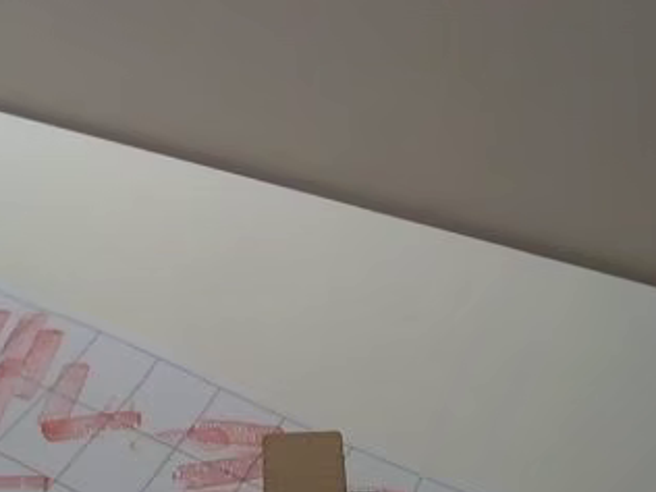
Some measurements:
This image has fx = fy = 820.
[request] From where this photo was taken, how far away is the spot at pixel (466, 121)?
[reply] 453 mm
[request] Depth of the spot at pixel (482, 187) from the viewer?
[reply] 475 mm
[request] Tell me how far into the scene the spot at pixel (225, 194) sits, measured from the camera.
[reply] 479 mm
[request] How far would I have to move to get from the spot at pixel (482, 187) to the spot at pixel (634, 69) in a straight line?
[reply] 101 mm
